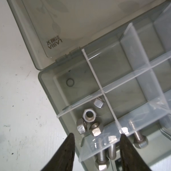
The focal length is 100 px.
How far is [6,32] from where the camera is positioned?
0.203 metres

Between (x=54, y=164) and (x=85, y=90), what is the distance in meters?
0.131

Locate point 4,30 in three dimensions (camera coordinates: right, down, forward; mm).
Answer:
(-151, -98, 203)

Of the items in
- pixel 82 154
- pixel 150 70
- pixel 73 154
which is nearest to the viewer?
pixel 73 154

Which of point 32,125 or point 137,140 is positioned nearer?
point 137,140

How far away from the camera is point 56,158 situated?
0.224 ft

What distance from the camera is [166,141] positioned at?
14.8cm

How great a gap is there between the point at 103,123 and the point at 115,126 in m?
0.030

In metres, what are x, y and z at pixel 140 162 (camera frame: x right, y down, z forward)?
(0.035, 0.047, 0.058)

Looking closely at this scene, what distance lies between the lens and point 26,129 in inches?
8.06

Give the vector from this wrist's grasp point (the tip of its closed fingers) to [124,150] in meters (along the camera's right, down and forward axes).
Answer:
(0.019, -0.002, -0.021)

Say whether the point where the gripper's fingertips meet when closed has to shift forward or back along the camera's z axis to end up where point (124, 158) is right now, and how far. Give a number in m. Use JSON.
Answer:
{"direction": "back", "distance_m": 0.018}

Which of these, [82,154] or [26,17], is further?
[26,17]

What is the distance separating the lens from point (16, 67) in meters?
0.203

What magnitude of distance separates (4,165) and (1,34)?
0.782 feet

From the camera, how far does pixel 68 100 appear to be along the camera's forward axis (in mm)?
192

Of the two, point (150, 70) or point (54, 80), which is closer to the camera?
point (150, 70)

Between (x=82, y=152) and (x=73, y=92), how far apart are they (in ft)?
0.310

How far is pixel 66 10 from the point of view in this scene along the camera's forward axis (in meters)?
0.180

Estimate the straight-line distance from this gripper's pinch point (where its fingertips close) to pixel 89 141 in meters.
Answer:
0.081

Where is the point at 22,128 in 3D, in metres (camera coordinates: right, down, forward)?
(-0.120, 0.079, 0.205)

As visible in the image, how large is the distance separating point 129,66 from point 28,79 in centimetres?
19.6

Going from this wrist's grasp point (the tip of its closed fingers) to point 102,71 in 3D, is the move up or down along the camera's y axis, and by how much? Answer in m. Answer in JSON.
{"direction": "up", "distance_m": 0.075}

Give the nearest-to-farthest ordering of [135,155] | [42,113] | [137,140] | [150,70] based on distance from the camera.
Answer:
1. [135,155]
2. [150,70]
3. [137,140]
4. [42,113]

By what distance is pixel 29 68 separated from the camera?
20.0 cm

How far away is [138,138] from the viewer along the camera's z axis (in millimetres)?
164

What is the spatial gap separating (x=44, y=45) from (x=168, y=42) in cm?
21.8
